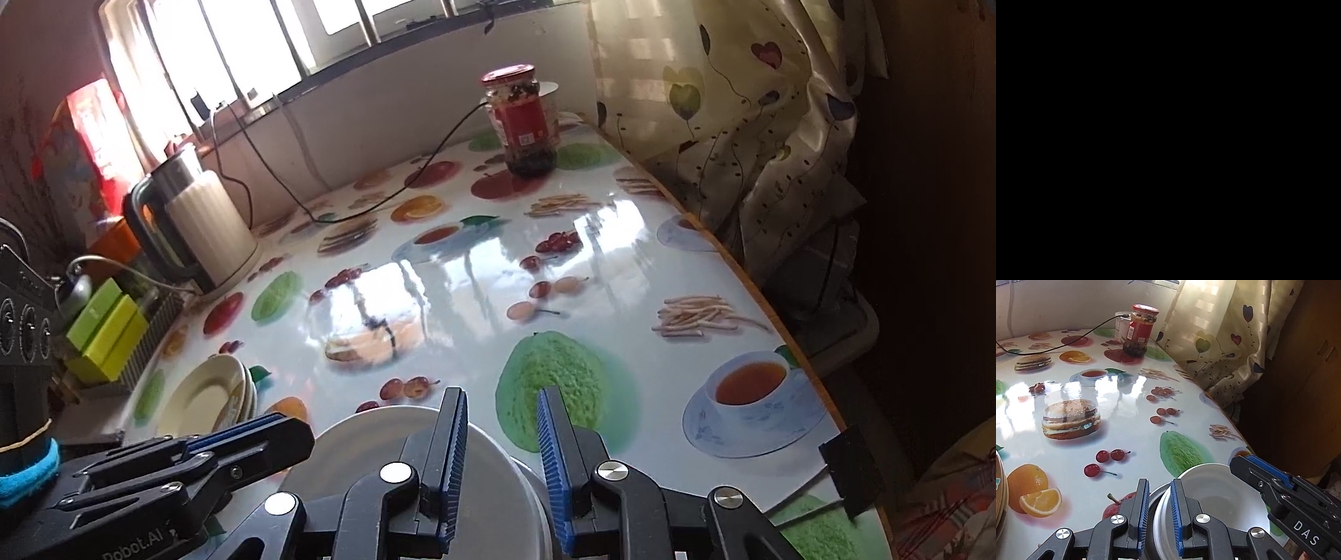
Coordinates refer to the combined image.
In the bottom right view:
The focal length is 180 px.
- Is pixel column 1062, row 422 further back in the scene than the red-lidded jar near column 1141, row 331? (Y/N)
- N
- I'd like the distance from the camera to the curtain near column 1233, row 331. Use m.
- approx. 0.610 metres
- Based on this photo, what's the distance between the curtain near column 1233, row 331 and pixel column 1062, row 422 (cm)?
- approx. 66.0 centimetres
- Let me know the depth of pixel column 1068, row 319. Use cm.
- approx. 45.8 centimetres
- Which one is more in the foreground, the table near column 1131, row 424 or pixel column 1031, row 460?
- pixel column 1031, row 460
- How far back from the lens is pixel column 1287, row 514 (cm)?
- approx. 7.8 centimetres
